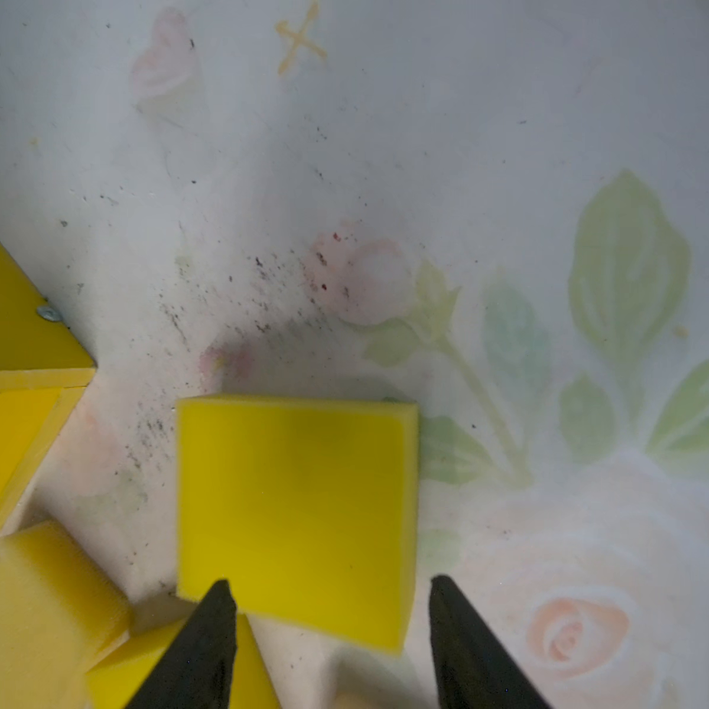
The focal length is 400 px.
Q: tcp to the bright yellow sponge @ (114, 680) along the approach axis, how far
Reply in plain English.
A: In the gripper's forward direction, the gap from the tips to the bright yellow sponge @ (114, 680) measures 35 millimetres.
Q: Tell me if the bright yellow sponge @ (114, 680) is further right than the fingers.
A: No.
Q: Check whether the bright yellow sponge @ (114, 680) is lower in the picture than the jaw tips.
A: Yes.
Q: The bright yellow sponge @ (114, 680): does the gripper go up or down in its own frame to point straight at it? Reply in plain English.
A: For pointing at the bright yellow sponge @ (114, 680), the required vertical shift in the gripper's own frame is down.
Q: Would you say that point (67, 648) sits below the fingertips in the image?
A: Yes.
